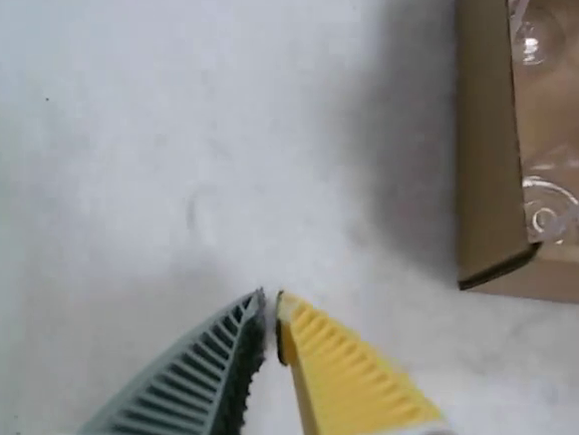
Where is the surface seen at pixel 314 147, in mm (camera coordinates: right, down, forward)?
(10, -28, 182)

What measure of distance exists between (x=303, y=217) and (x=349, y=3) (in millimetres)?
99

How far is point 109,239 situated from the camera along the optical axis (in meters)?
0.17

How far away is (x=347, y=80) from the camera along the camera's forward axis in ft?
0.62

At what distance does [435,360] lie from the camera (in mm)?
163

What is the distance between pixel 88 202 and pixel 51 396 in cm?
7.1

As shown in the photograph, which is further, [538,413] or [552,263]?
[538,413]

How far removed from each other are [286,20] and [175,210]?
94 millimetres

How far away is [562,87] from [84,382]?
21.6 cm

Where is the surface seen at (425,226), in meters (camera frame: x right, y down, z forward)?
(0.052, 0.004, 0.173)

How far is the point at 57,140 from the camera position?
0.18m

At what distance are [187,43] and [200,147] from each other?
0.155 ft

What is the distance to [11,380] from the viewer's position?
0.16m

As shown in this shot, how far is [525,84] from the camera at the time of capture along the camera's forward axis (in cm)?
18.1

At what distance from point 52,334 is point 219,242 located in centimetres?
6.8

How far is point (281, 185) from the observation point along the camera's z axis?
178 mm

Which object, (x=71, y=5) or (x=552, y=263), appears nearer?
(x=552, y=263)

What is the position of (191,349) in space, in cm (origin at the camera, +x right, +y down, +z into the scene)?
(-2.2, 2.9, 10.2)

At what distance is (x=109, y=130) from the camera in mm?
179

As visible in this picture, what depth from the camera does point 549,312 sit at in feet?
0.55

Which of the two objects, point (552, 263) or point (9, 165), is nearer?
point (552, 263)
